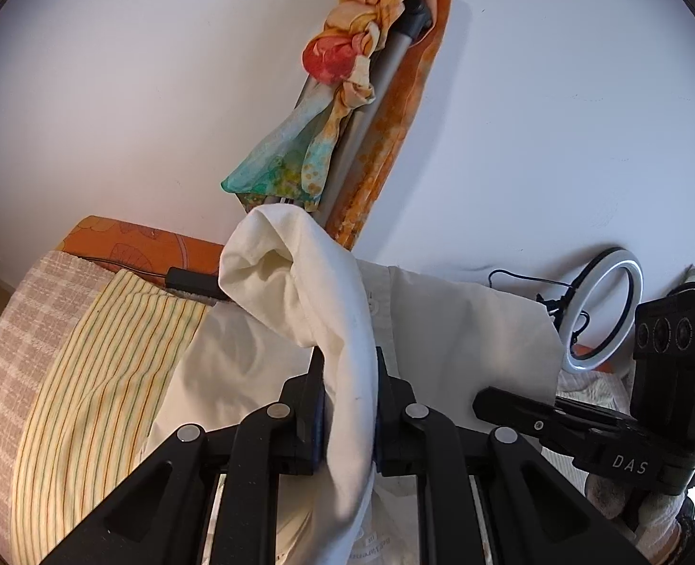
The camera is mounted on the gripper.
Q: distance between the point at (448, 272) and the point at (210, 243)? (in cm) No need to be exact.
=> about 29 centimetres
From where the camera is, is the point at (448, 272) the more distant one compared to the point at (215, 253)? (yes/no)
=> yes
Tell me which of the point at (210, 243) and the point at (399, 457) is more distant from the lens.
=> the point at (210, 243)
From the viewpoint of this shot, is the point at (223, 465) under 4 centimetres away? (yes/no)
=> no
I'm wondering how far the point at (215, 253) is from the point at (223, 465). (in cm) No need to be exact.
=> about 28 centimetres
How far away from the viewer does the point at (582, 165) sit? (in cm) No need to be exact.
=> about 24 centimetres
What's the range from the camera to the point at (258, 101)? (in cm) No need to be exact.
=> about 21 centimetres
